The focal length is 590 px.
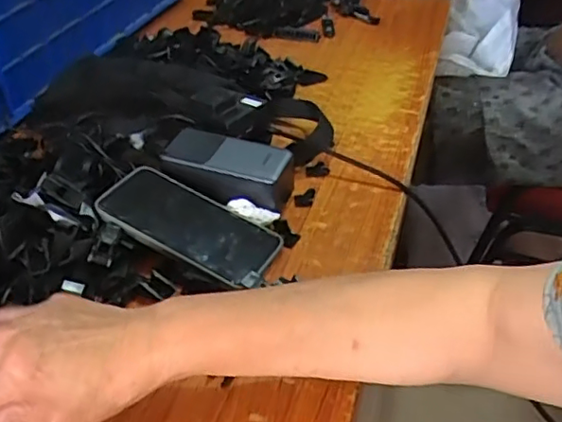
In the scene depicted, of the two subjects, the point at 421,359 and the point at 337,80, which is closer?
the point at 421,359

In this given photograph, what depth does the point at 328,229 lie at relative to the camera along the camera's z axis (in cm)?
57.4

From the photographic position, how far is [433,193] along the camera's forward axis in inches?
46.11

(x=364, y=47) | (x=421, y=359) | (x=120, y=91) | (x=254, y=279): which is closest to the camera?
(x=421, y=359)

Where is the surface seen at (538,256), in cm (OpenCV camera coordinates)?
(48.7, 8.5, 113.2)

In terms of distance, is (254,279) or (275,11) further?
(275,11)

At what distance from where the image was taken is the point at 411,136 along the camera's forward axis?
28.63 inches

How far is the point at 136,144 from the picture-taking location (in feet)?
2.014

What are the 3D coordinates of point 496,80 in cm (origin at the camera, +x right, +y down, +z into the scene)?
(37.2, -22.6, 101.4)

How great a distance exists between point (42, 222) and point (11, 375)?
18.3 cm

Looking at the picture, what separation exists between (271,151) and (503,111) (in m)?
0.577

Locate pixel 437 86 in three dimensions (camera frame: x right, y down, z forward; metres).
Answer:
(0.279, -0.222, 1.043)

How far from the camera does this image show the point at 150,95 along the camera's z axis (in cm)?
69.8

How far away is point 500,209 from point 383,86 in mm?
383

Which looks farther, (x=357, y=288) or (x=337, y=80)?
(x=337, y=80)

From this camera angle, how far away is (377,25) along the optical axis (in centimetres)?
105.2

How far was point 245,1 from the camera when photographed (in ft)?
3.395

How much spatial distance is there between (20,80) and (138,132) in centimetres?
26.9

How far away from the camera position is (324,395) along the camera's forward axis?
0.427 m

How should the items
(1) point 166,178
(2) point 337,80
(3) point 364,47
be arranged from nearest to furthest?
(1) point 166,178, (2) point 337,80, (3) point 364,47

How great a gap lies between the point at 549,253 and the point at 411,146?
1.835 ft

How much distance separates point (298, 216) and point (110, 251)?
0.189 m

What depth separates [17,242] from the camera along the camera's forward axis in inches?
19.04
